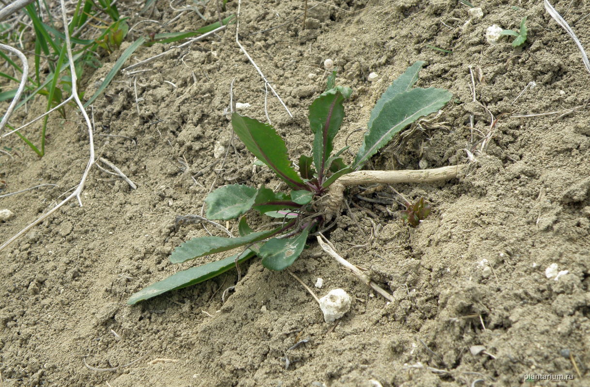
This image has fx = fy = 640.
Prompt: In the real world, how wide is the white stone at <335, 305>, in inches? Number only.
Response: 0.8

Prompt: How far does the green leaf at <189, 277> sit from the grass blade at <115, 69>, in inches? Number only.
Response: 9.7

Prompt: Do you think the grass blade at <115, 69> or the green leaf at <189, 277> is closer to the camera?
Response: green leaf

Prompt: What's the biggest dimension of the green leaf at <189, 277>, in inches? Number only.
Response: 3.6

